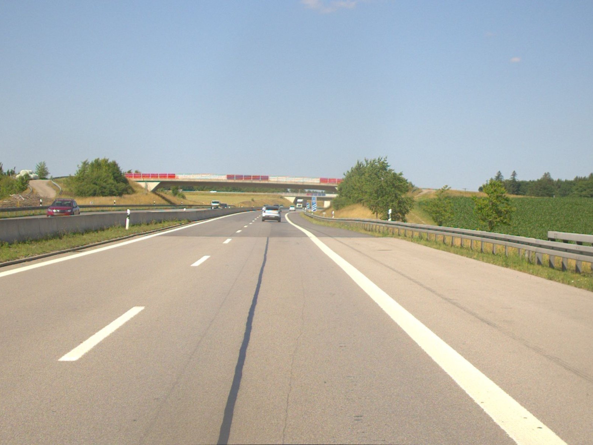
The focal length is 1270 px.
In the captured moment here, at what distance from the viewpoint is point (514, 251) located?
35312mm

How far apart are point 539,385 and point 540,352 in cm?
243

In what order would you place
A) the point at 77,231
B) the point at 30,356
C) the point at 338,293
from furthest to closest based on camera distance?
1. the point at 77,231
2. the point at 338,293
3. the point at 30,356

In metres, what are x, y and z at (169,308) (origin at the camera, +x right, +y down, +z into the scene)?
(-1.76, 1.19, 17.64)

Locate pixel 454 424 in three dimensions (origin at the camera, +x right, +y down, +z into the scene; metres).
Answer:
(1.09, 1.38, 8.79)

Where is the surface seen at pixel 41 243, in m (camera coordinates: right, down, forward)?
(-7.46, 0.62, 37.12)

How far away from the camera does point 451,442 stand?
26.7ft

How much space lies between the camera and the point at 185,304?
1849 cm

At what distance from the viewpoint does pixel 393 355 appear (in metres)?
12.6

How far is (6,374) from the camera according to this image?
36.1ft

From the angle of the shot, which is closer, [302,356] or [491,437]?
[491,437]

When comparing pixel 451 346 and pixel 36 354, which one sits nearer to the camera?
pixel 36 354

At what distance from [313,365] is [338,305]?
6.70m

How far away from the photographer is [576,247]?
26982 mm

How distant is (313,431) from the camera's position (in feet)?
27.5

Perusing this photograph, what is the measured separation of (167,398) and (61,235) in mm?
34325

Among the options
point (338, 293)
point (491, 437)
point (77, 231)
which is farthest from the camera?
point (77, 231)

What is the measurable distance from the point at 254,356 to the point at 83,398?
9.29ft

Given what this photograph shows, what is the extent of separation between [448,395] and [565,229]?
19972 millimetres

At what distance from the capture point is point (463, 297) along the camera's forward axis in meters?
19.8

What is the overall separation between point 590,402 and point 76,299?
35.1 ft

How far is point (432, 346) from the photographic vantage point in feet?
44.8
